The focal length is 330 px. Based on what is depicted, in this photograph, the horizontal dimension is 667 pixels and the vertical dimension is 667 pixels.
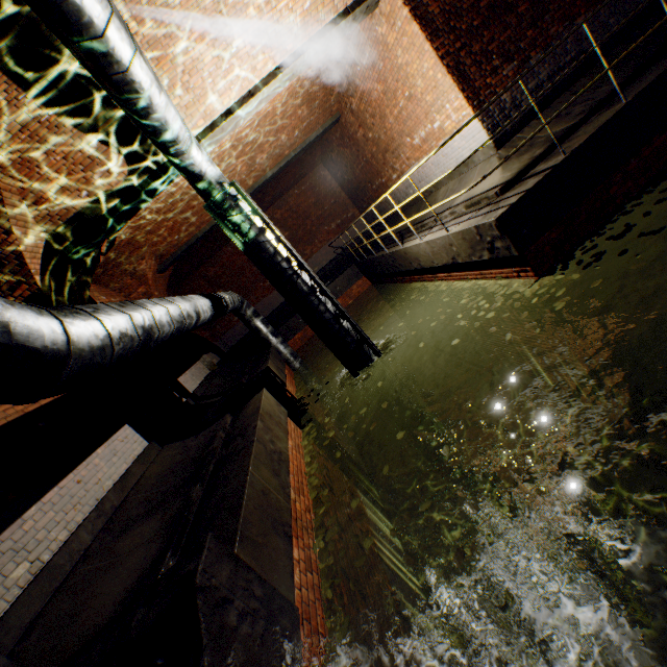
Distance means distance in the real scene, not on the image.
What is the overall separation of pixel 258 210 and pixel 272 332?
18.8 ft

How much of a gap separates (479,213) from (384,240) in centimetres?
685

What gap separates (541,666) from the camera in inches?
178

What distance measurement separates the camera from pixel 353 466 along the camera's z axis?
8641 mm

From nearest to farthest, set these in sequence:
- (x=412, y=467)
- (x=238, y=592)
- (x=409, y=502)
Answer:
(x=238, y=592) < (x=409, y=502) < (x=412, y=467)

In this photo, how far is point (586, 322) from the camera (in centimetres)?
544

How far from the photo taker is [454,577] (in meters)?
6.05

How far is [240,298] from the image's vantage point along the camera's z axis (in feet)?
35.4

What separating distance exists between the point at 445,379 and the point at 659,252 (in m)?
6.97

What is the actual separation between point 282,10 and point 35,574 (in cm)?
841

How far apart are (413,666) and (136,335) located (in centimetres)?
459

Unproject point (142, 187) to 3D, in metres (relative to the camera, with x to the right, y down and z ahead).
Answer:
(-3.61, -2.76, 6.29)

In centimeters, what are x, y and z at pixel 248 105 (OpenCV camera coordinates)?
(-165, -442, 647)

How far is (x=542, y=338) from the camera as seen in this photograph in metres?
6.38

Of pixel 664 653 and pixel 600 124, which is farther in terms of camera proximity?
pixel 600 124

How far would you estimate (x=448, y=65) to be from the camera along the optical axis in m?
6.73

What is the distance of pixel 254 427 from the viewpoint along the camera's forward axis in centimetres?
491

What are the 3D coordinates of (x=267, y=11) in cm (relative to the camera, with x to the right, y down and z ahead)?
(-105, -512, 531)

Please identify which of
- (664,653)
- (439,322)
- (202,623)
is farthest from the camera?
(439,322)

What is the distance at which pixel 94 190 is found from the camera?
570 centimetres

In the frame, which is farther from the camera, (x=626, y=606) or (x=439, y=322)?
(x=439, y=322)

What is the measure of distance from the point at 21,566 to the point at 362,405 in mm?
11901

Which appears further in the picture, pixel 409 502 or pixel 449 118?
pixel 409 502
